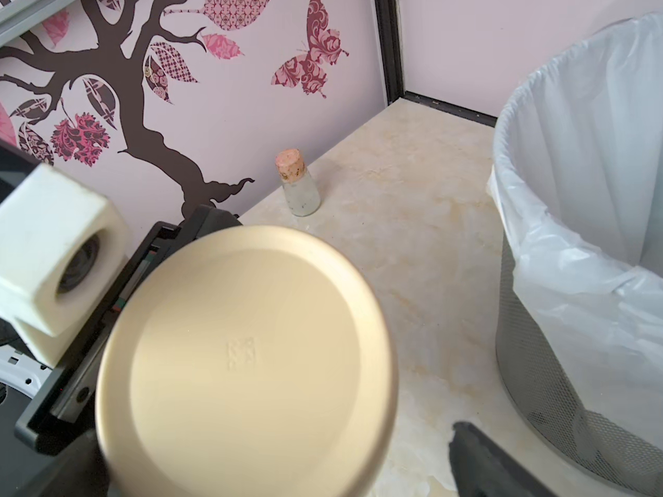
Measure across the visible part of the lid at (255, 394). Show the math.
True span ≈ 7.7 cm
Edge pixels: (96, 394), (396, 394)
Span in pixels = 396 - 96 = 300 px
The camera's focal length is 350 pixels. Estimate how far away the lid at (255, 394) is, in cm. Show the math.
Distance = focal length × true span / span in pixels = 350 × 7.7 / 300 = 9.0 cm
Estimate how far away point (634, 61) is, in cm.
25.7
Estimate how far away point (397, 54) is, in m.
0.771
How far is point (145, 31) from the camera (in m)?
0.559
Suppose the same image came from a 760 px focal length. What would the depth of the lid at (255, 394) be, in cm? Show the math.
Distance = focal length × true span / span in pixels = 760 × 7.7 / 300 = 19.5 cm
